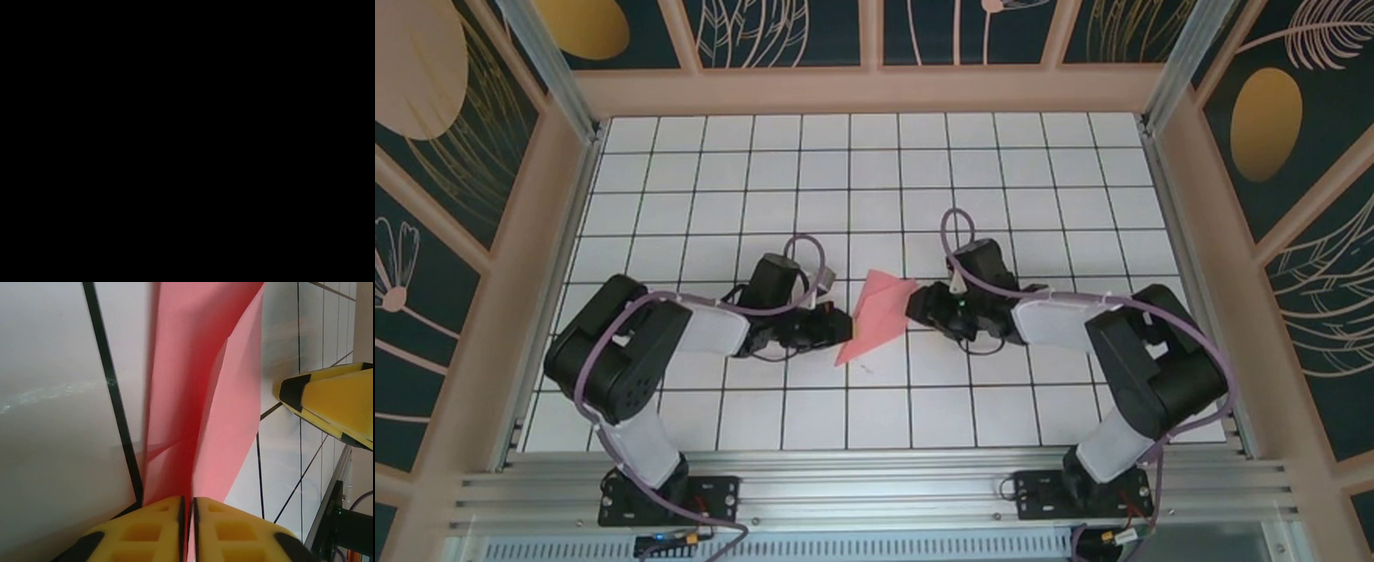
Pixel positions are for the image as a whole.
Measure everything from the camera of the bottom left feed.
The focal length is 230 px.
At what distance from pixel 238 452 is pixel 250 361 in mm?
55

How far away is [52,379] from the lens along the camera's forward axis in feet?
0.198

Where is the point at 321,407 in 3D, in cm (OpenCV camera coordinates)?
(7.4, -0.9, 12.5)

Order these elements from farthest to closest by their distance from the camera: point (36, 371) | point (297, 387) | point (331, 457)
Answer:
point (331, 457), point (297, 387), point (36, 371)

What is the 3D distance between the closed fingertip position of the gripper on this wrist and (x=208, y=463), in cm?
2.3

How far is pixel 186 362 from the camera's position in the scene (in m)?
0.096

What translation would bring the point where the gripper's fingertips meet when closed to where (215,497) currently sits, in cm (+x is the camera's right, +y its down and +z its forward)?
(1.4, 0.3, 2.2)

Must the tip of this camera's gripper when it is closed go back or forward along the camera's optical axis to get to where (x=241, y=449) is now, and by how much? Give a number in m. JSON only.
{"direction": "forward", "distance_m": 0.043}

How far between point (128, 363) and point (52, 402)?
0.028 metres

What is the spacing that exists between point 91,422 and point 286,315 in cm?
18.0

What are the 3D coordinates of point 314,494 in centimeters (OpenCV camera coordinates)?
(17.9, 9.8, 31.5)

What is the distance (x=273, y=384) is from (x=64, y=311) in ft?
0.489

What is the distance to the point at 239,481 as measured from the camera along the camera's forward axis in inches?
5.66

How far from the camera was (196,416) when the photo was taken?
103 mm

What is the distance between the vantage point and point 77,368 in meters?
0.065

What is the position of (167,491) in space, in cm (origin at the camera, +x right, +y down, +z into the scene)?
(-0.7, 2.7, 9.2)

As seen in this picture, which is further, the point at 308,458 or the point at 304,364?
the point at 308,458

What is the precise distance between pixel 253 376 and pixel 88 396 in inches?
4.08

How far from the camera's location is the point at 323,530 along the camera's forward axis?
1.167 ft

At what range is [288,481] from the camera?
0.219 metres

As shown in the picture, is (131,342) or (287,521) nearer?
(131,342)

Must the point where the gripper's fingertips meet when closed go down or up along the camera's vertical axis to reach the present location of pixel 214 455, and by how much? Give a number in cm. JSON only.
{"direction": "up", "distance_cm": 1.8}

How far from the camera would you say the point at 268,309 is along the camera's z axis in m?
0.157

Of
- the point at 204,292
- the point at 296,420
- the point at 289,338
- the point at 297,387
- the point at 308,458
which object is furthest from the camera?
the point at 308,458

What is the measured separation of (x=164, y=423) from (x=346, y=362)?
47.5 centimetres

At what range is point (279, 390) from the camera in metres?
0.183

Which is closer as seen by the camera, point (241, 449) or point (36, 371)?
point (36, 371)
